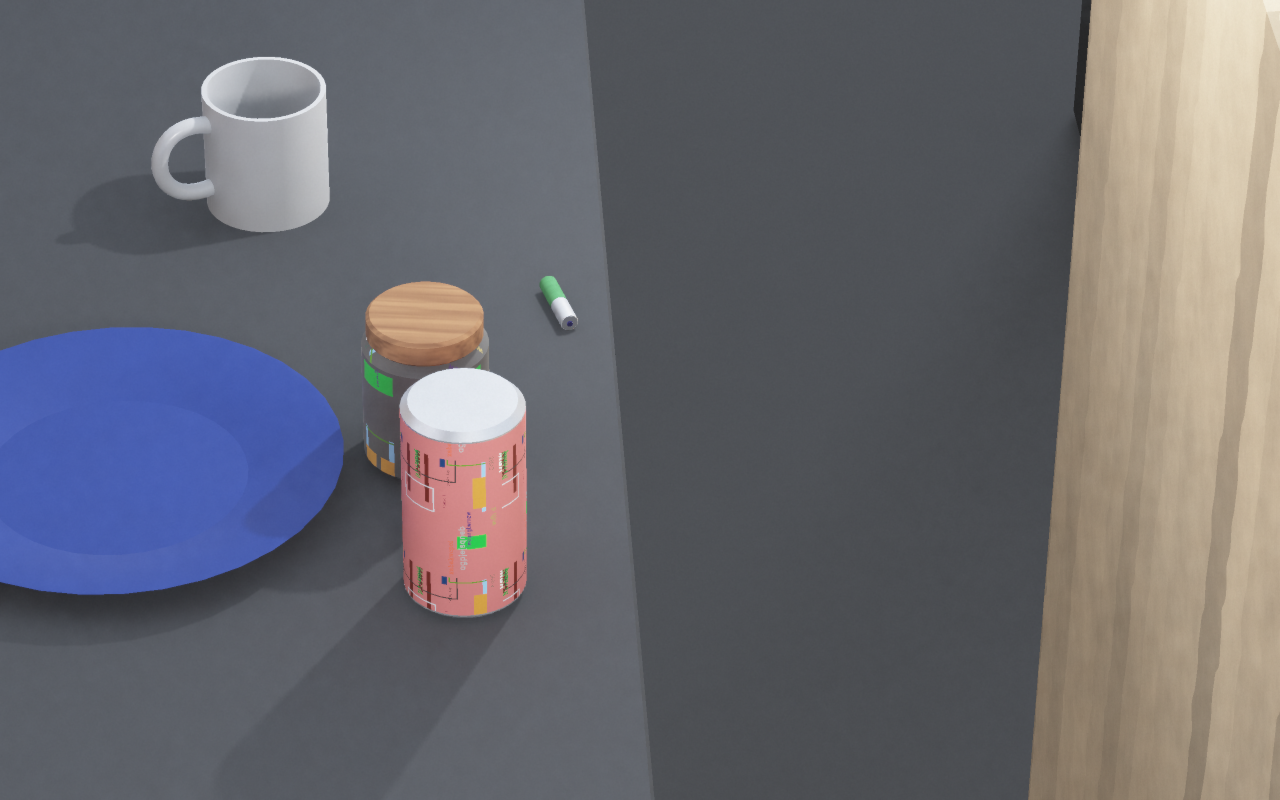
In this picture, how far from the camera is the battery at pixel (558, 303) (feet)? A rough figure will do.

9 feet.

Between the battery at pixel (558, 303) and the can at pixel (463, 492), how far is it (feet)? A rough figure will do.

1 foot.

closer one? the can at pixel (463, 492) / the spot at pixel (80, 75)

The can at pixel (463, 492).

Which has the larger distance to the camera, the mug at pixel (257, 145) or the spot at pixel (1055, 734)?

The spot at pixel (1055, 734).

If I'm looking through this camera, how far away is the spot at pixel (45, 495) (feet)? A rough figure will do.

8 feet.

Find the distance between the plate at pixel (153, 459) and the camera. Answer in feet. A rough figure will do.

8 feet.

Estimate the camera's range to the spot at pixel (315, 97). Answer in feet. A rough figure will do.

9 feet.

